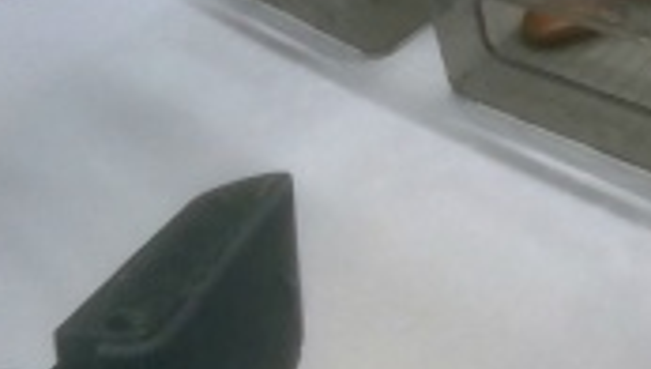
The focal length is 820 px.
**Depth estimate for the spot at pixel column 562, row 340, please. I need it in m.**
0.251 metres

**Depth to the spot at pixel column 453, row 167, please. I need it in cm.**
32.4 centimetres

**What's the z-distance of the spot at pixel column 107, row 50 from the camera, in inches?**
18.6 inches

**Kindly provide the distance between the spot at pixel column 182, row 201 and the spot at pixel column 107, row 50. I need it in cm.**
14.9 centimetres

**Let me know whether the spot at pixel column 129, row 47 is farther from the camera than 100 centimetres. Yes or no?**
no

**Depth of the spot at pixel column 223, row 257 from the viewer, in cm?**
7.9 centimetres

